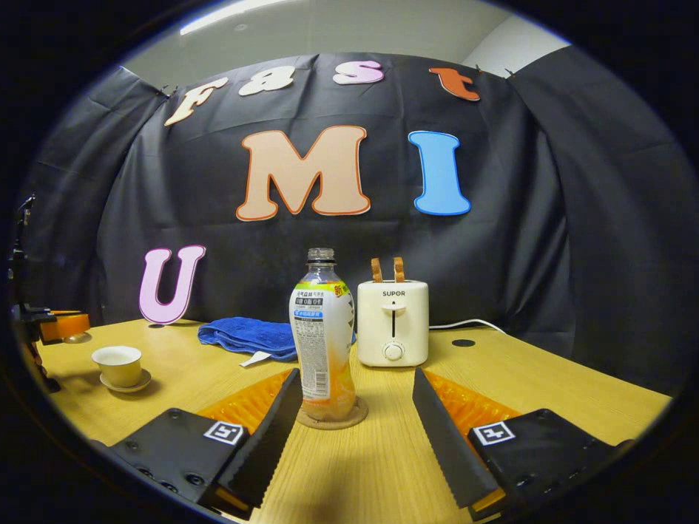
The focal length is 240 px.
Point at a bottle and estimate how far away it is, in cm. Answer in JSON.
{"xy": [321, 298], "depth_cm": 20.0}
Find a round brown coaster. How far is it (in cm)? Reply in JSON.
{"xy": [360, 409], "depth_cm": 24.3}
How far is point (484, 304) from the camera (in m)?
0.59
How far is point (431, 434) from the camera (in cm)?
9.2
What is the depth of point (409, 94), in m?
0.59
